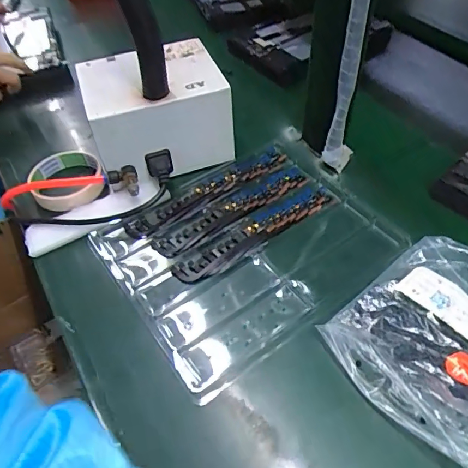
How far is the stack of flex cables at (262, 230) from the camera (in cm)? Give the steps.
Edges: (179, 280), (324, 190)
Actual size ≈ 18.3 cm
Apparent size = √((324 − 179)² + (280 − 190)²) = 171 px
Focal length ≈ 430 px
Depth = focal length × actual size / apparent size = 430 × 18.3 / 171 = 46.0 cm
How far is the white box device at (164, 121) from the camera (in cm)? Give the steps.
Edges: (87, 121), (231, 89)
Actual size ≈ 17.7 cm
Apparent size = √((231 − 87)² + (121 − 89)²) = 148 px
Depth = focal length × actual size / apparent size = 430 × 17.7 / 148 = 51.4 cm
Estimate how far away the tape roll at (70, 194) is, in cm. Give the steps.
Edges: (28, 174), (101, 174)
Actual size ≈ 8.8 cm
Apparent size = 101 − 28 = 73 px
Depth = focal length × actual size / apparent size = 430 × 8.8 / 73 = 51.8 cm
